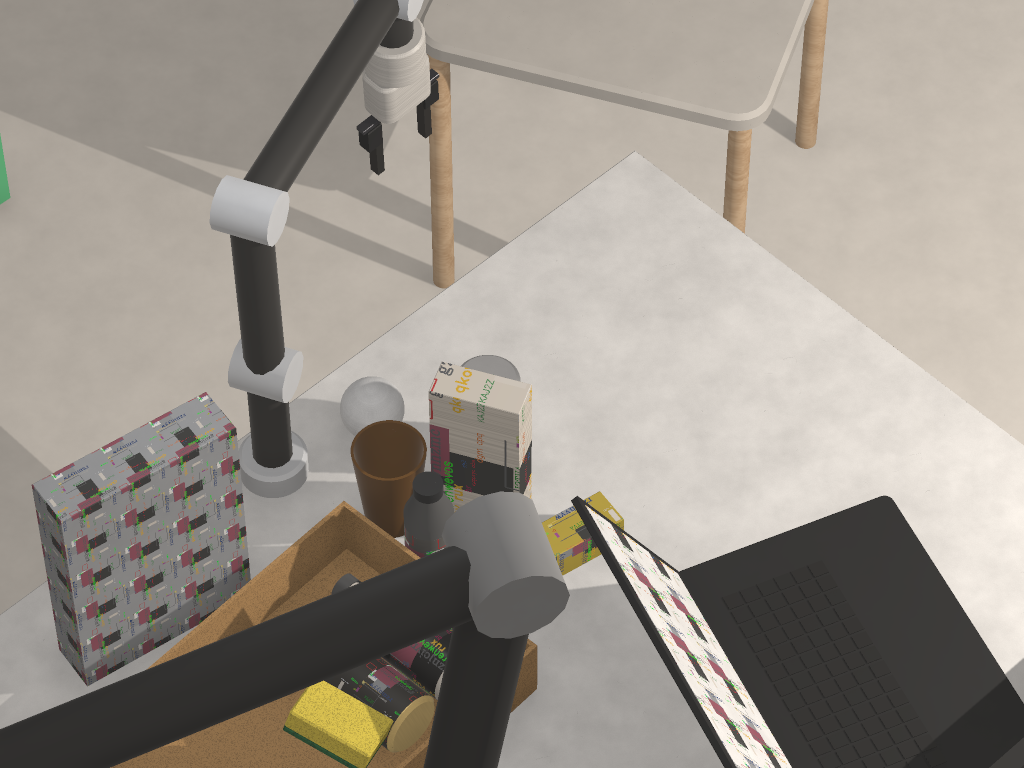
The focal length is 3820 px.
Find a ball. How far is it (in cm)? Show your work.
Location: (370, 403)
Opposite edges: (340, 412), (400, 394)
Size in pixels = √((400 − 340)² + (412 − 394)²) = 63 px
True size ≈ 6.4 cm
Depth = focal length × true size ÷ size in pixels = 3820 × 6.4 ÷ 63 = 388.1 cm
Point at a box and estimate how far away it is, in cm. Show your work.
Location: (143, 537)
Opposite edges: (49, 590), (241, 488)
Size in pixels = √((241 − 49)² + (590 − 488)²) = 217 px
True size ≈ 20.9 cm
Depth = focal length × true size ÷ size in pixels = 3820 × 20.9 ÷ 217 = 367.9 cm
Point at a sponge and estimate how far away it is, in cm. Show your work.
Location: (338, 725)
Opposite edges: (297, 702), (378, 748)
Size in pixels = √((378 − 297)² + (748 − 702)²) = 93 px
True size ≈ 8.8 cm
Depth = focal length × true size ÷ size in pixels = 3820 × 8.8 ÷ 93 = 361.5 cm
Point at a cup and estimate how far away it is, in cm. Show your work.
Location: (387, 470)
Opposite edges: (368, 518), (398, 421)
Size in pixels = √((398 − 368)² + (518 − 421)²) = 102 px
True size ≈ 10.3 cm
Depth = focal length × true size ÷ size in pixels = 3820 × 10.3 ÷ 102 = 385.7 cm
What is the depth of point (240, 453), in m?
3.89
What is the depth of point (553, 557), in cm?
307.9
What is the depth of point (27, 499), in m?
4.73
